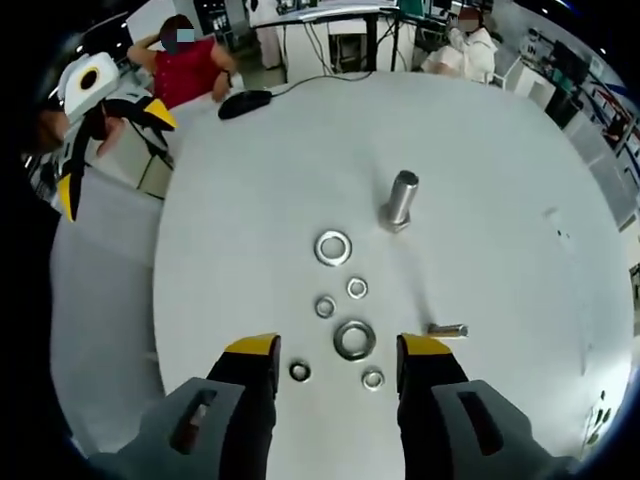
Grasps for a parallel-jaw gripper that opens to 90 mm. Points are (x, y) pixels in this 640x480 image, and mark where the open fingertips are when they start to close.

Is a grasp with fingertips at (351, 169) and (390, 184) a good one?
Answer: No

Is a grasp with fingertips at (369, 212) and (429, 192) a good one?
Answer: Yes

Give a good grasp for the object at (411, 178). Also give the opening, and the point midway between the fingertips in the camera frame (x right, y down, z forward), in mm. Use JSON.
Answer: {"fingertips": [[378, 192], [421, 209]], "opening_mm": 41, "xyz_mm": [64, -39, 176]}

